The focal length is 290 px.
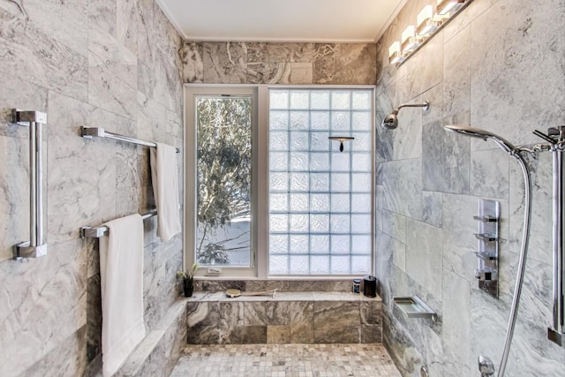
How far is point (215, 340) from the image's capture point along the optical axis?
2232mm

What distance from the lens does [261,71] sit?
7.80 feet

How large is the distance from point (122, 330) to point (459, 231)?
5.14 ft

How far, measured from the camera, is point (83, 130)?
116 centimetres

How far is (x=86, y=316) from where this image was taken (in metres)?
1.18

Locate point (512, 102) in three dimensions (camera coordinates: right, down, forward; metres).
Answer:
(0.80, -0.30, 1.00)

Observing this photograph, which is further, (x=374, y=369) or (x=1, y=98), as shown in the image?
(x=374, y=369)

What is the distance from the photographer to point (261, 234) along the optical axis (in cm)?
243

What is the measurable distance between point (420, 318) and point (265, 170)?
1500mm

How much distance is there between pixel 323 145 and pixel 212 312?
1605mm

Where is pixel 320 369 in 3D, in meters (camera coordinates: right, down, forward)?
(0.25, 1.22, 1.94)

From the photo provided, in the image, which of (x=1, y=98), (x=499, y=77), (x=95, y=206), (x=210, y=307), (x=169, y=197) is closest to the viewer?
(x=1, y=98)

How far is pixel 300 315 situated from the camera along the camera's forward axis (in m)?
2.24

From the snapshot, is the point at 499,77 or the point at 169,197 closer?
the point at 499,77

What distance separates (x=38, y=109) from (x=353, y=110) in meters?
2.09

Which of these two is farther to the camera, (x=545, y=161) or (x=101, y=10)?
(x=101, y=10)

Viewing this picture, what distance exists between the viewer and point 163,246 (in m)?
2.02

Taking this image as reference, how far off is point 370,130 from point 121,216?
194 cm

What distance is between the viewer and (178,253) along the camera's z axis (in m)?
2.33

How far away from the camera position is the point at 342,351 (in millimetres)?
2141

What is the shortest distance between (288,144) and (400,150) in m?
0.91

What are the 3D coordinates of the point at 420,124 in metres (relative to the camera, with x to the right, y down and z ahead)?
(0.78, -0.36, 1.63)

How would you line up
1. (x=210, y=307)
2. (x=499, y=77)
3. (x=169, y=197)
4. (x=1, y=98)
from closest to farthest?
(x=1, y=98) → (x=499, y=77) → (x=169, y=197) → (x=210, y=307)
